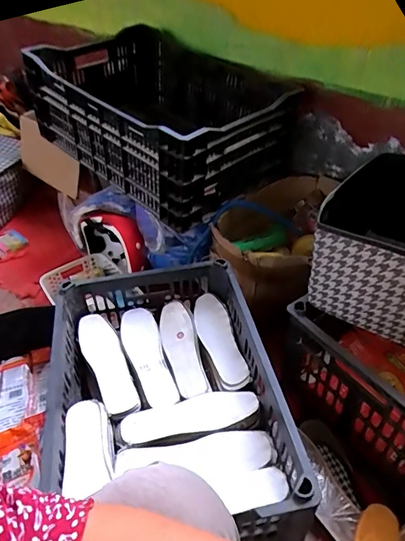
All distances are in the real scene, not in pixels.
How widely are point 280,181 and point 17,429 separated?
833 millimetres

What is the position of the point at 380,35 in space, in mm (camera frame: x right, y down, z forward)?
(545, -717, 1283)

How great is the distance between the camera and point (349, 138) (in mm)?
1020

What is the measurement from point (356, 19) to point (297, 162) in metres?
0.500

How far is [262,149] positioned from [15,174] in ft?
2.964

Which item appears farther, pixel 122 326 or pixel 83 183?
pixel 83 183

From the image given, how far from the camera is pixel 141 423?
691 millimetres

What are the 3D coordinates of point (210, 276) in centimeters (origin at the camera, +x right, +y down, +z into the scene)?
(1.6, 1.2, 87.2)

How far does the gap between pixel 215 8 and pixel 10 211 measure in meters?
0.969

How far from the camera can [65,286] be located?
2.630 ft

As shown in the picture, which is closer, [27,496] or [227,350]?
[27,496]

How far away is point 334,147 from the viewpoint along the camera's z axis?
3.486 feet

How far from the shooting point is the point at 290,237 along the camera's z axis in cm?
110.9

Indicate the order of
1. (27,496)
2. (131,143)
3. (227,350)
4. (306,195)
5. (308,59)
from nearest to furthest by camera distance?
(27,496)
(227,350)
(131,143)
(308,59)
(306,195)

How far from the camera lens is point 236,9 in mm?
1079

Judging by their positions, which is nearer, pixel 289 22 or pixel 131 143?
pixel 131 143

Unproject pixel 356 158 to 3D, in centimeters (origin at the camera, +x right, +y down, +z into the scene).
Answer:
(37.4, -27.3, 102.4)

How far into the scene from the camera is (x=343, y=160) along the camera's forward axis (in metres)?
1.070

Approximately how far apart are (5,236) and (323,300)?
113.9 cm

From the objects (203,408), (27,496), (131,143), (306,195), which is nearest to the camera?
(27,496)

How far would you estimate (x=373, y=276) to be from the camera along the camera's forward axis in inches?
25.17

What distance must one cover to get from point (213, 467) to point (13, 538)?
0.428 meters

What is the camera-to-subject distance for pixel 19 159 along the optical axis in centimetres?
151.2
